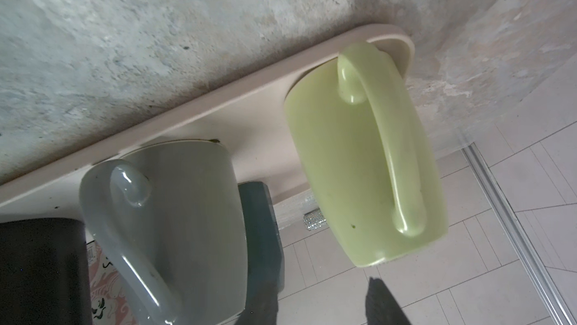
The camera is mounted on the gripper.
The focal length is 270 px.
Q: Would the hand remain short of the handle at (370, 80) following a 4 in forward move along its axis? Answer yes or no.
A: No.
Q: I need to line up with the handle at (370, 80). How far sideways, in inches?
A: right: 0.9
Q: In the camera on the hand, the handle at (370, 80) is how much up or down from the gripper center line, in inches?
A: up: 2.1
